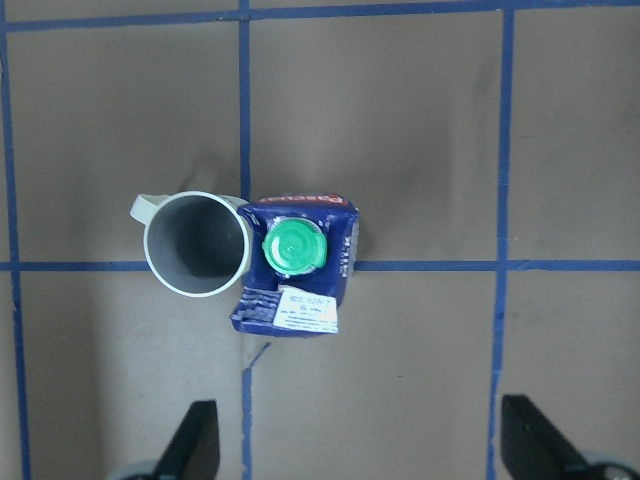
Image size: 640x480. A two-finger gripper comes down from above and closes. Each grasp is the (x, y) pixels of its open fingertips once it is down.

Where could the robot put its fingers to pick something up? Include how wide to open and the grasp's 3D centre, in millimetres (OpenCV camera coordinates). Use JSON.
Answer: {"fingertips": [[235, 260], [368, 265]], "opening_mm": 81, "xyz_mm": [-15, 16, 282]}

